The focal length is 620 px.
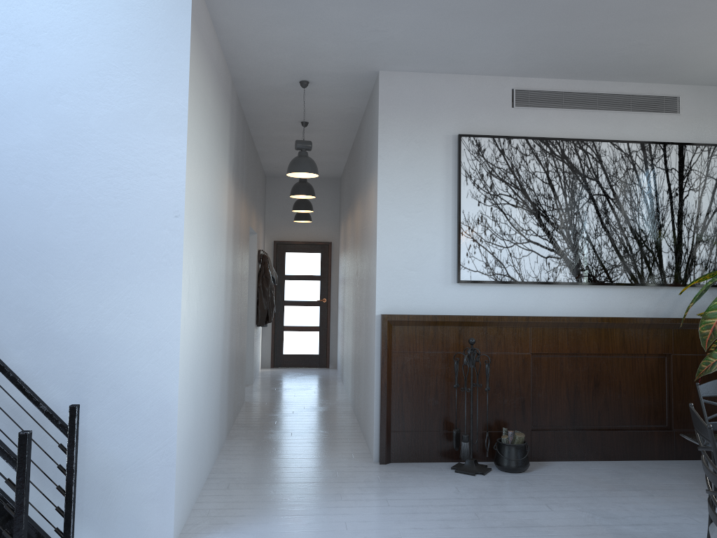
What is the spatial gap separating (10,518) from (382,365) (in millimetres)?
2826

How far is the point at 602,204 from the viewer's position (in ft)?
17.8

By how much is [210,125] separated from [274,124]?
9.40ft

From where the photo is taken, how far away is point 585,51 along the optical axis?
4840 millimetres

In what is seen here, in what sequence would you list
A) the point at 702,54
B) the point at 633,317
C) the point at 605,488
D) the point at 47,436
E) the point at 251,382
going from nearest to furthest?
1. the point at 47,436
2. the point at 605,488
3. the point at 702,54
4. the point at 633,317
5. the point at 251,382

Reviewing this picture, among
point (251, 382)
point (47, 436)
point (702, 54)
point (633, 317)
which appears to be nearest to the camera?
point (47, 436)

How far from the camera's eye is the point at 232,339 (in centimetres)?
616

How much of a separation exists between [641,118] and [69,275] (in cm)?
480

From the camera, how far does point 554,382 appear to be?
533 centimetres

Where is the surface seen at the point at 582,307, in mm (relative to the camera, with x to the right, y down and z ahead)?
(1947, 547, 5383)

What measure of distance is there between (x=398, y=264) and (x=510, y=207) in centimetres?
109

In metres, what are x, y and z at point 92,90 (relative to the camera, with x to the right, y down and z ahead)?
(-1.52, -0.88, 3.54)

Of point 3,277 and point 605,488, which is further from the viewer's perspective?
point 605,488

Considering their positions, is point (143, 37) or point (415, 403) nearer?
point (143, 37)

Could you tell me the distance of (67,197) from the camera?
3491 mm

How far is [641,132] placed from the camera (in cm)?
553

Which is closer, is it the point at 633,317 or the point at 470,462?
the point at 470,462

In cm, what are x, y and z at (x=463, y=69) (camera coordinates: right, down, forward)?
(90, -149, 529)

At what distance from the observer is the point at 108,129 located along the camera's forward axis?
3.53 m

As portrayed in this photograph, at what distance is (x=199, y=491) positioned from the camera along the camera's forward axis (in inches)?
170

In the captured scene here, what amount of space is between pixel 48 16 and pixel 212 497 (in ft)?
10.5

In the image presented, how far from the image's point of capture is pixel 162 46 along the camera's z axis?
3.59m

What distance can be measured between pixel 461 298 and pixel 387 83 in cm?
195
